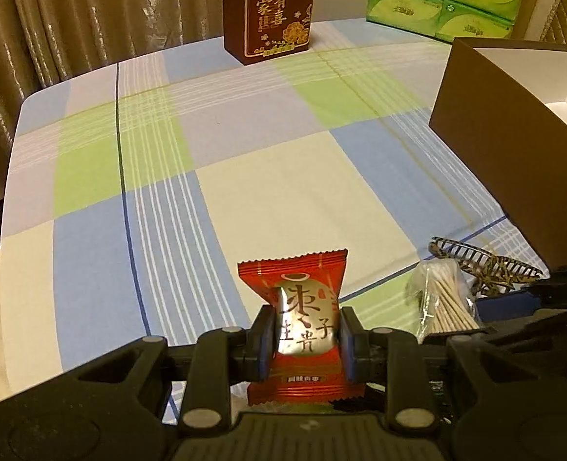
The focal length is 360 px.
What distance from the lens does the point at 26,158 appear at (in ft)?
1.117

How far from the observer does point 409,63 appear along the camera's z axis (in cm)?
47.9

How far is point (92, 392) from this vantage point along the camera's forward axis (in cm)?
6.4

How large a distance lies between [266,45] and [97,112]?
0.768 ft

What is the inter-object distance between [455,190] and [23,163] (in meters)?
0.468

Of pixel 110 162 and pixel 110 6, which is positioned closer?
pixel 110 162

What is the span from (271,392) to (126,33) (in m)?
1.414

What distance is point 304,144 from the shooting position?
35.5cm

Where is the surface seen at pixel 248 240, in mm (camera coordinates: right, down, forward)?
(-28, 8, 287)

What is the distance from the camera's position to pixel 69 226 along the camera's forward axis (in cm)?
28.8

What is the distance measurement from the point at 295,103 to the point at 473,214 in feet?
0.746

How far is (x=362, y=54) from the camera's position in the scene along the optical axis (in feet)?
1.593

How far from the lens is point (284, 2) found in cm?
39.7

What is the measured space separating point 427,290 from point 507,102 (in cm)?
18.4

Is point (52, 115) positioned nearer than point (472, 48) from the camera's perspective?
No

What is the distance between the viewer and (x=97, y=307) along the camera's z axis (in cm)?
24.6

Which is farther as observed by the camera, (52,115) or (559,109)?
(559,109)

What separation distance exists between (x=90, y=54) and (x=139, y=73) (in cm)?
93.0

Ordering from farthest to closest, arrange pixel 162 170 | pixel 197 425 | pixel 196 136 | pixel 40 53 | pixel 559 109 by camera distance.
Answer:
pixel 40 53 → pixel 559 109 → pixel 196 136 → pixel 162 170 → pixel 197 425

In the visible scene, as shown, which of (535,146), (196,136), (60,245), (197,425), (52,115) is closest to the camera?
(197,425)

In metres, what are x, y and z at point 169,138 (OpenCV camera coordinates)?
(-0.119, -0.095, 0.358)

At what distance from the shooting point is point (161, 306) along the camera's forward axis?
0.821 ft

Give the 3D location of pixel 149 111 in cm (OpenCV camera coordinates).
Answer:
(-15.6, -13.6, 38.7)
